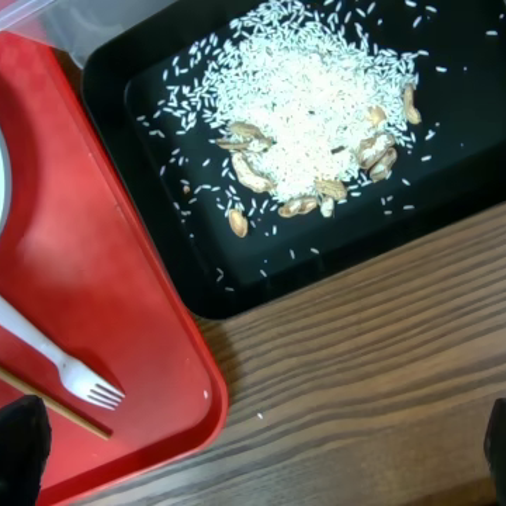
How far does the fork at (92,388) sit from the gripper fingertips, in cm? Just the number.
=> 29.8
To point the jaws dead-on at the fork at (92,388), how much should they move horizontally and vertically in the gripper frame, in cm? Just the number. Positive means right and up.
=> [-13.6, -17.1]
